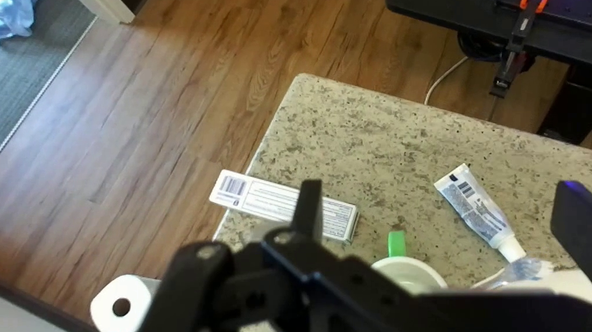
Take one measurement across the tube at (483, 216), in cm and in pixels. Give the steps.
Actual span ≈ 3.2 cm
Edge pixels: (470, 226), (497, 206)
Span in the image = √((497 - 470)² + (226 - 206)²) = 34 px
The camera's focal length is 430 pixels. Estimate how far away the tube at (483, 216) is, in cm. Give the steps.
Distance from the camera = focal length × actual span / span in the image = 430 × 3.2 / 34 = 40.5 cm
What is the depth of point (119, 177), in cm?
143.0
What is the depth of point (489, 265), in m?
0.39
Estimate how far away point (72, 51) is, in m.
1.68
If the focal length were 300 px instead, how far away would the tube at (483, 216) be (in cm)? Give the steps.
Distance from the camera = focal length × actual span / span in the image = 300 × 3.2 / 34 = 28.2 cm
